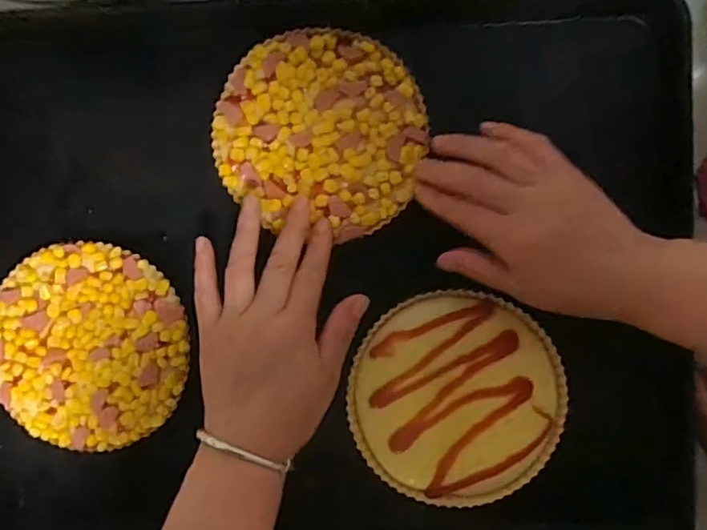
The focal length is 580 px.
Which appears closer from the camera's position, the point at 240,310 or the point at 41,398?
the point at 240,310

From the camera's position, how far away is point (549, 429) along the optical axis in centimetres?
40.2

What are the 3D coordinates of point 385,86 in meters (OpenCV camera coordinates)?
(0.022, -0.123, 0.400)

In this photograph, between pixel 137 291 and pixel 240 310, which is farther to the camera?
pixel 137 291

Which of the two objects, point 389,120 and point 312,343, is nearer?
point 312,343

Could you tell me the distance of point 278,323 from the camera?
1.177 ft

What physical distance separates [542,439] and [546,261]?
136mm

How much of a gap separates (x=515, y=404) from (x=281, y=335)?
0.567 feet

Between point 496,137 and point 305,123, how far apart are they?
5.11 inches

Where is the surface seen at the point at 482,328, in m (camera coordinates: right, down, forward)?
(0.091, 0.045, 0.408)

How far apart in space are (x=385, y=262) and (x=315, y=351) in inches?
11.02

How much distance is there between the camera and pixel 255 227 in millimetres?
380

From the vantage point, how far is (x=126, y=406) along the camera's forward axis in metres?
0.413

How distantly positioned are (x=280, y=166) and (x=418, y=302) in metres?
0.136

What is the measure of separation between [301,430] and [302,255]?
11.1 cm

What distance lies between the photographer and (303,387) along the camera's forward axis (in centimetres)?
35.6

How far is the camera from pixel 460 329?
16.09 inches

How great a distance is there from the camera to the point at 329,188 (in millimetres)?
403

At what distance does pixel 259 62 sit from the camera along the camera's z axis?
40.1cm

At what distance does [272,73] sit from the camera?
0.401 m

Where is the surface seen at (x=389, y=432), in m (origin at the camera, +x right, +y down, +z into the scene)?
(0.025, 0.120, 0.412)
